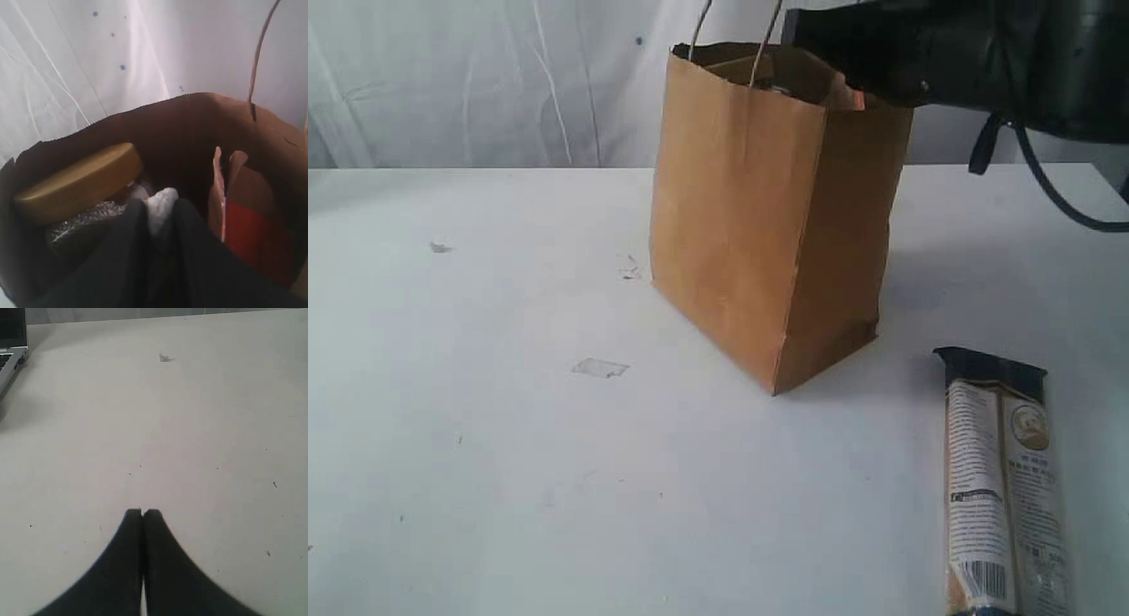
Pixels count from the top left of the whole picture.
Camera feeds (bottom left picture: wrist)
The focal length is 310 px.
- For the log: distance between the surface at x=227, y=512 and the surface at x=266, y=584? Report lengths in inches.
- Approximately 2.6 in.
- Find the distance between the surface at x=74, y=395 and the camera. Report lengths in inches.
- Approximately 17.3 in.
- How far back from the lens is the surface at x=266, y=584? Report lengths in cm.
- Approximately 23.5 cm.
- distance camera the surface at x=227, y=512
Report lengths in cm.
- Approximately 28.3 cm.
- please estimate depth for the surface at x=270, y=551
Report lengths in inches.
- Approximately 10.0 in.
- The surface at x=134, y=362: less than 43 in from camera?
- Yes.
